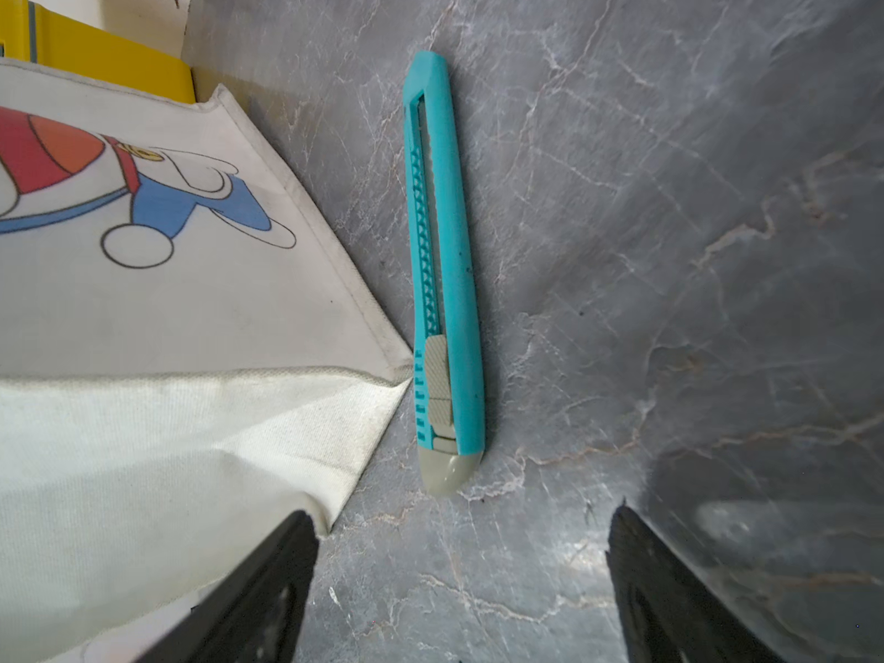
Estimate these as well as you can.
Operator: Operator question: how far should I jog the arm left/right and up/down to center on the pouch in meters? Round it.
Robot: Left 0.12 m, up 0.04 m
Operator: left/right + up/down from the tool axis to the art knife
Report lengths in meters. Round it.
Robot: Left 0.01 m, up 0.04 m
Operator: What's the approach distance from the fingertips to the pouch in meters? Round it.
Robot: 0.05 m
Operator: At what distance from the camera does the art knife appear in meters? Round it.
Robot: 0.14 m
